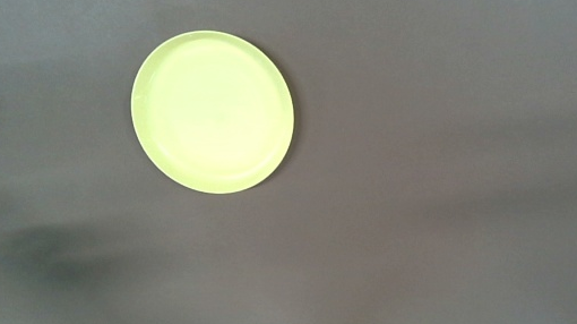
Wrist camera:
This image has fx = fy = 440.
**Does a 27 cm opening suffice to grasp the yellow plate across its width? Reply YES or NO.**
YES

